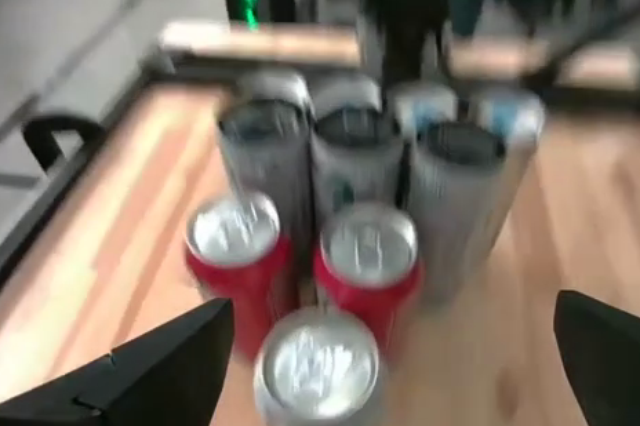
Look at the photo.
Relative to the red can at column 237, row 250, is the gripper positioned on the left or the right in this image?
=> Right.
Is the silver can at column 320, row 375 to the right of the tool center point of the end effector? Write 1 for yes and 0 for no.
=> 0
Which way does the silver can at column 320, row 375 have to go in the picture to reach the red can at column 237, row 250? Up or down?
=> Up.
